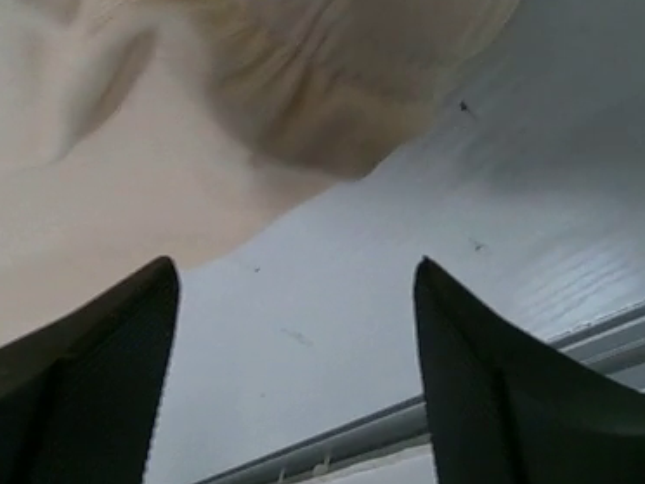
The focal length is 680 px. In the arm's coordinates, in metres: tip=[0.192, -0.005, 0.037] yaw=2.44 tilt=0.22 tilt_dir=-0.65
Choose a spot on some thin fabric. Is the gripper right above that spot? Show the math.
Thin fabric: at (97, 13)
Spot straight below the gripper: (325, 164)
Gap right in the image: about -0.046 m
Gap up in the image: about 0.042 m
Image right, in the arm's axes = (cos(yaw), sin(yaw)) = (cos(2.44), sin(2.44)) = (-0.764, 0.645)
Image up, in the arm's axes = (-sin(yaw), cos(yaw)) = (-0.645, -0.764)
Move = gap right * image right + gap up * image up = -0.046 * (-0.764, 0.645) + 0.042 * (-0.645, -0.764) = (0.008, -0.062) m
New position = tip + move = (0.192, -0.005) + (0.008, -0.062) = (0.200, -0.067) m
Length of the move = sqrt(0.008^2 + (-0.062)^2) = 0.063 m
Lined up (within 0.02 m)? 0.063 >= 0.02, so no
